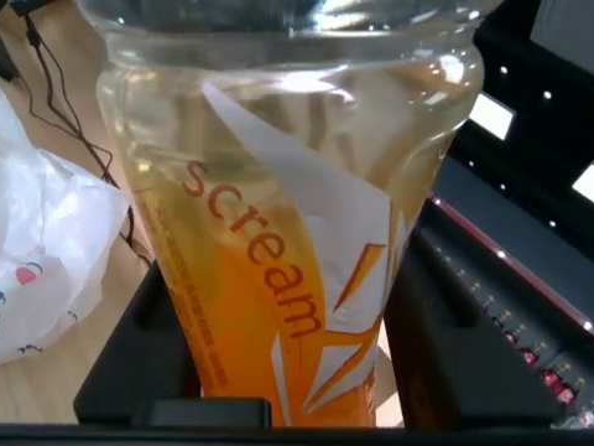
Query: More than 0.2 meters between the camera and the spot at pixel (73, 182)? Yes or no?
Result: yes
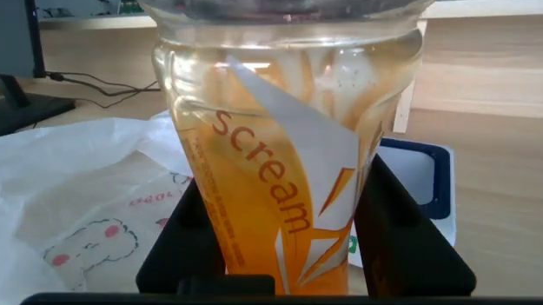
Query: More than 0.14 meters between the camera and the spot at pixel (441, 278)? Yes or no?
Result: no
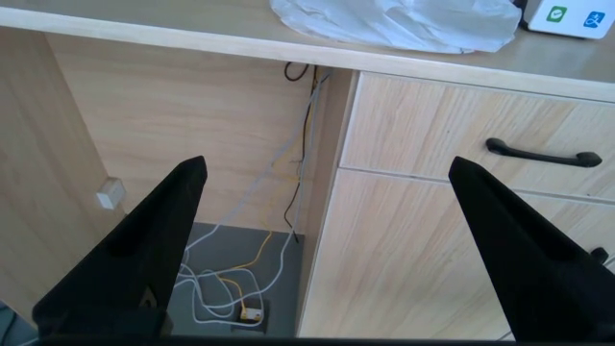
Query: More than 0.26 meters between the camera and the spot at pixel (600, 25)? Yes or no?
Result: yes
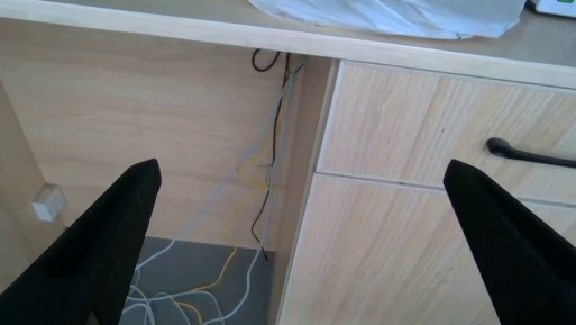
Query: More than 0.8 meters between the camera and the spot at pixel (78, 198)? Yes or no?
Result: yes
